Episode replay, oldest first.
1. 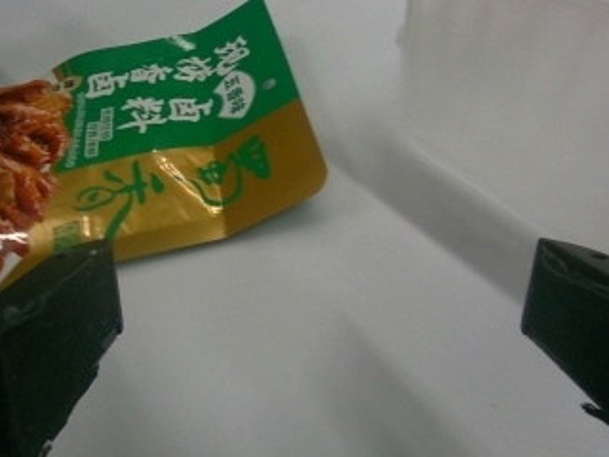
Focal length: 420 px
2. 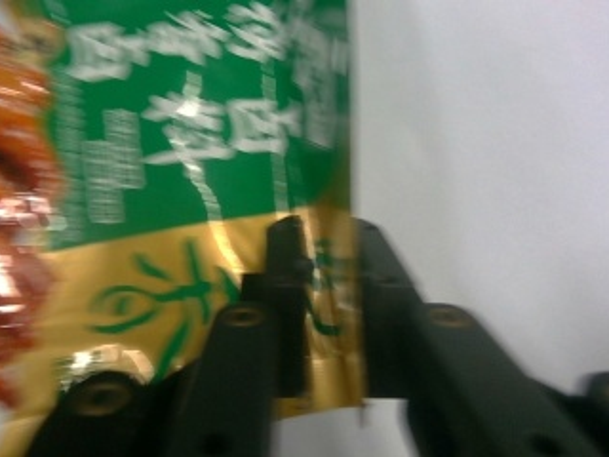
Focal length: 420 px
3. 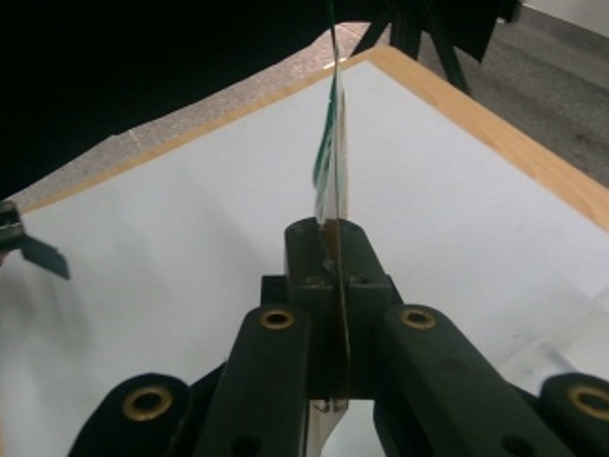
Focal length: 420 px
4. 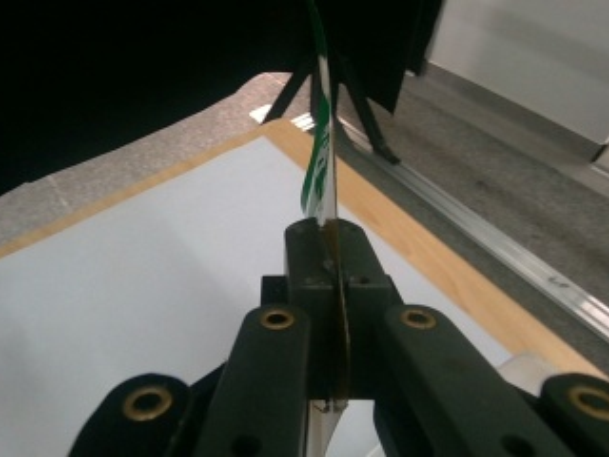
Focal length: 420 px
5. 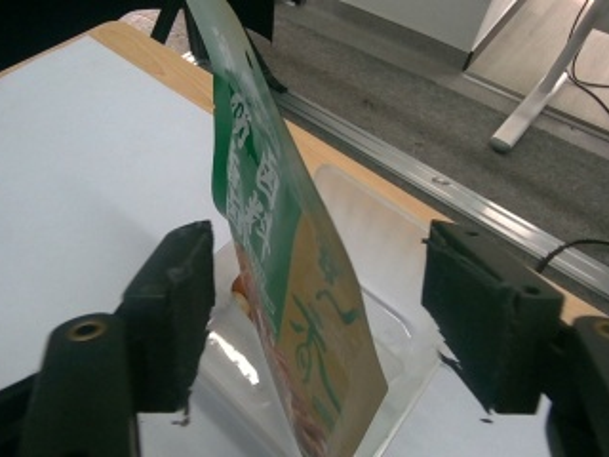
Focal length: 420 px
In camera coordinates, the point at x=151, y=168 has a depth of thirty-eight centimetres.
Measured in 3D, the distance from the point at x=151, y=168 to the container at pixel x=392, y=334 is twenty-six centimetres.
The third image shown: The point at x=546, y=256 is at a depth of thirty-five centimetres.
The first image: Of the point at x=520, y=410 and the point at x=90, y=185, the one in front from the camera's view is the point at x=520, y=410.
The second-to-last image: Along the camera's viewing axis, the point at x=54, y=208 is one hundred thirty-six centimetres out.
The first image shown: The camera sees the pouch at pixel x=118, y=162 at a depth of twenty centimetres.
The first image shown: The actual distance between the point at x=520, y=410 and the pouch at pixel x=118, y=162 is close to twenty centimetres.
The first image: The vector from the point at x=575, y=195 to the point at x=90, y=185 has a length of twenty-one centimetres.
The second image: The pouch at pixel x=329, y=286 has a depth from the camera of ten centimetres.
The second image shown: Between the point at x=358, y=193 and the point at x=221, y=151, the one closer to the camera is the point at x=221, y=151.
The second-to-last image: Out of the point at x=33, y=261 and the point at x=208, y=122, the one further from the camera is the point at x=208, y=122.
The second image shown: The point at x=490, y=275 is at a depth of thirteen centimetres.
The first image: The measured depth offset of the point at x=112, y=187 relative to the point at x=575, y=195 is four centimetres.
